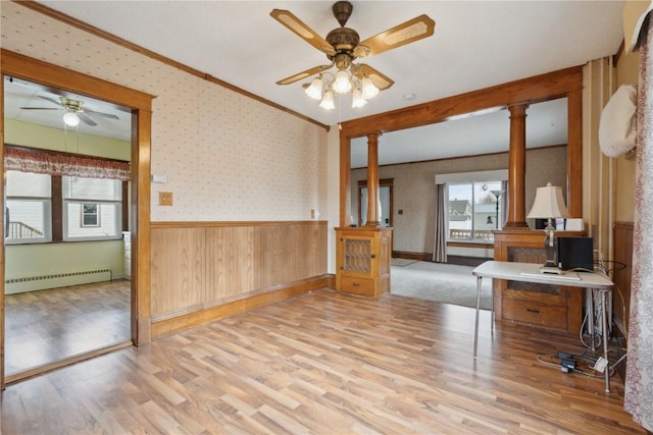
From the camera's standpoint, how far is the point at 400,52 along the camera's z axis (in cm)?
269

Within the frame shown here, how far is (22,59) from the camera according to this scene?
2.04 metres

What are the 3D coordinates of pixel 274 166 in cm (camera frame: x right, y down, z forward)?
(-71, -70, 403)

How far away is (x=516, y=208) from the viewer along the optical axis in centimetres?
328

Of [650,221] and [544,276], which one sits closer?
[650,221]

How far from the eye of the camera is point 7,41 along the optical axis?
1979mm

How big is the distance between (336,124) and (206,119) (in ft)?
7.37

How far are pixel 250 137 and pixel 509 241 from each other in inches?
128

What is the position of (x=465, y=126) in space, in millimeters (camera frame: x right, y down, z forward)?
(2358, -1537, 4957)

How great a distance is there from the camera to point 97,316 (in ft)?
11.1

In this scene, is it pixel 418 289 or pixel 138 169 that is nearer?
pixel 138 169

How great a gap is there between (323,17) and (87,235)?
214 inches

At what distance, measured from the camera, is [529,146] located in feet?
20.9

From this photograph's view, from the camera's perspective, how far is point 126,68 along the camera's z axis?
101 inches

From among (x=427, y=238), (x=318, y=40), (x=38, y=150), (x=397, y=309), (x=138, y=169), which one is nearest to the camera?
(x=318, y=40)

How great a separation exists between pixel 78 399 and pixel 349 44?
296 centimetres

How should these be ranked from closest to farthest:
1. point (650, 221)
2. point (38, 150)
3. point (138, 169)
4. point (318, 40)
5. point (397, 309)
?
point (650, 221) < point (318, 40) < point (138, 169) < point (397, 309) < point (38, 150)

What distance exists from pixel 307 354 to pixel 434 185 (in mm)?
6421

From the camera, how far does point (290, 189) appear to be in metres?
4.29

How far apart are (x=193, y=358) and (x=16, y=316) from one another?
2.62m

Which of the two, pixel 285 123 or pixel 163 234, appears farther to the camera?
pixel 285 123

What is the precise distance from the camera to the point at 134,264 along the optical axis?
8.70 ft

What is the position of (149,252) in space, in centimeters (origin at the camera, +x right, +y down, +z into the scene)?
(-163, 32, 270)
